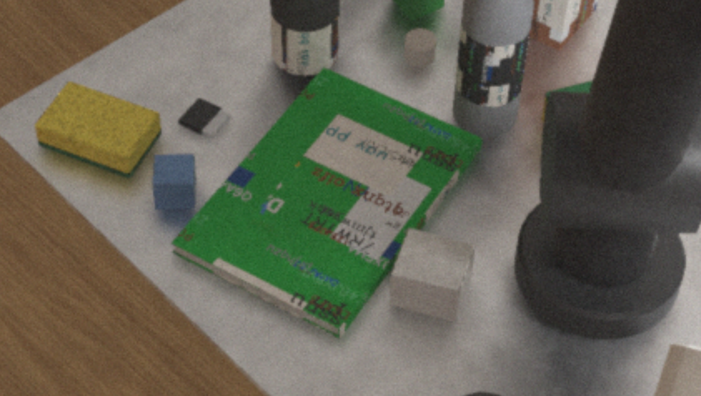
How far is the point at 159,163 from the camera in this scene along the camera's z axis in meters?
1.36

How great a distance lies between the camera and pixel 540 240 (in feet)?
4.30

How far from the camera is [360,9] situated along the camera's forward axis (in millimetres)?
1532

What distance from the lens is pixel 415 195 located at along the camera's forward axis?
1.37 m

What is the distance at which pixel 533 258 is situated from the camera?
4.256 ft

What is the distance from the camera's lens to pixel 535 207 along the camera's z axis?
133.6cm

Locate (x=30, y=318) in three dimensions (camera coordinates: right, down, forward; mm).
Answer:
(-428, 162, 2121)

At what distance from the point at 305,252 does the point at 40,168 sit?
25.6 cm

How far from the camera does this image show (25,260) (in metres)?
2.18

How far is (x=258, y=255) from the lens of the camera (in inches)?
52.00

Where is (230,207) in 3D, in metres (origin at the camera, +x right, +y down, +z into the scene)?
(-0.103, 0.008, 1.353)

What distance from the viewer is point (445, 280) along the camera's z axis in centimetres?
127.1

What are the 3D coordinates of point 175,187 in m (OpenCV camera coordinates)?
(-0.149, -0.009, 1.345)

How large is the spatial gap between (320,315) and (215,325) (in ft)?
0.28
